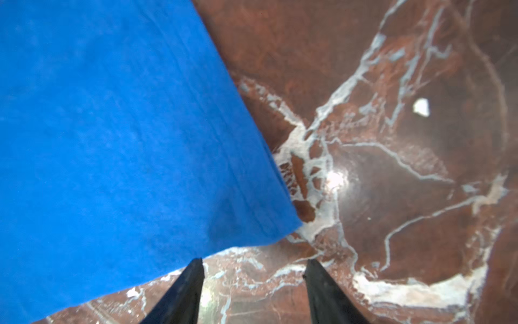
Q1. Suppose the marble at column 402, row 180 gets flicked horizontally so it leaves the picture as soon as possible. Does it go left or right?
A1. Right

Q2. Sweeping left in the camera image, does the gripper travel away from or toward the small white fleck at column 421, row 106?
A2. Away from

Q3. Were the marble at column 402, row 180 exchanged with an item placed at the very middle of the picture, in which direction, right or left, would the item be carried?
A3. Right

